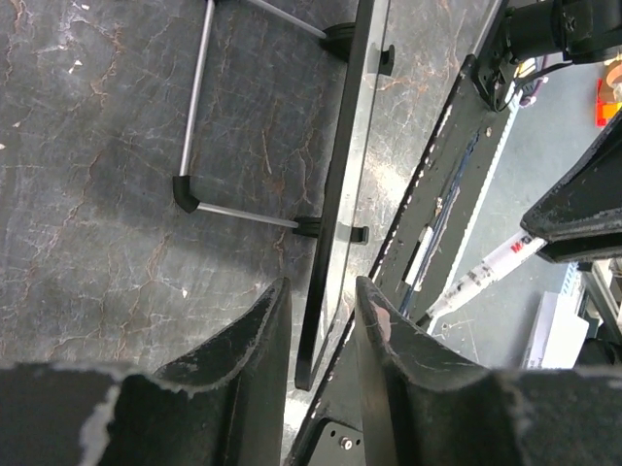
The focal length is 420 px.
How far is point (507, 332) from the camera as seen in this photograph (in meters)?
0.609

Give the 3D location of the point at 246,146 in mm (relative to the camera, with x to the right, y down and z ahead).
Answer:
(-47, -64, 310)

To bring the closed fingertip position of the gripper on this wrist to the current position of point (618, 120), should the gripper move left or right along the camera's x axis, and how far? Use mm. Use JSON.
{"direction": "right", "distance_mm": 106}

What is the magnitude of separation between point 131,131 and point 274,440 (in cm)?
21.6

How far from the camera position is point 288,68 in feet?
1.068

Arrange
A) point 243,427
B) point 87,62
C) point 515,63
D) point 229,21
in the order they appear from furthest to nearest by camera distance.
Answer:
1. point 515,63
2. point 229,21
3. point 87,62
4. point 243,427

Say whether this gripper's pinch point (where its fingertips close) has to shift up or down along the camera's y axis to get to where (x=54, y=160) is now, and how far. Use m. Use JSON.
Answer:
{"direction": "up", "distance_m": 0.059}

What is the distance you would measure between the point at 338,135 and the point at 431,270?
0.350m

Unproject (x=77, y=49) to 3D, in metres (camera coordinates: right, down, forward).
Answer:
(-0.130, -0.102, 0.237)

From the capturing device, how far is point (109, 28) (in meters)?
0.245

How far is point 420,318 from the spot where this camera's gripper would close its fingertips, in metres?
0.333

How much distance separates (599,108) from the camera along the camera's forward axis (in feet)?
2.548

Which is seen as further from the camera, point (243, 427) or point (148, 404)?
point (243, 427)

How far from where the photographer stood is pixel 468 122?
493 mm

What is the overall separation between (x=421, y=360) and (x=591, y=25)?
19.94 inches

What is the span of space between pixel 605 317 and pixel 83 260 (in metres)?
1.037

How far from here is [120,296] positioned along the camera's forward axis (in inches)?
10.37

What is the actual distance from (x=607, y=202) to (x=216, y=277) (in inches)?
9.46

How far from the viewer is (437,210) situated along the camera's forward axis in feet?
1.537

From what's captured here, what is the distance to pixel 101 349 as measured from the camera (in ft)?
0.852

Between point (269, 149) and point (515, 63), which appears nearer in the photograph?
point (269, 149)

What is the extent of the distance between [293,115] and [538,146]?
1.524ft

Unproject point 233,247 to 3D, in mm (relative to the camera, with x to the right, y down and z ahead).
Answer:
(-56, 10, 310)

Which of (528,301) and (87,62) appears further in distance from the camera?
(528,301)

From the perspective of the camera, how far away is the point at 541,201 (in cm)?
15.2

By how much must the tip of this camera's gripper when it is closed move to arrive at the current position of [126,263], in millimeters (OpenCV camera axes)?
(-118, 0, 115)

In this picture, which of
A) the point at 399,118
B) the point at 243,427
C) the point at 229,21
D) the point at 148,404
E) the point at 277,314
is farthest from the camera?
the point at 399,118
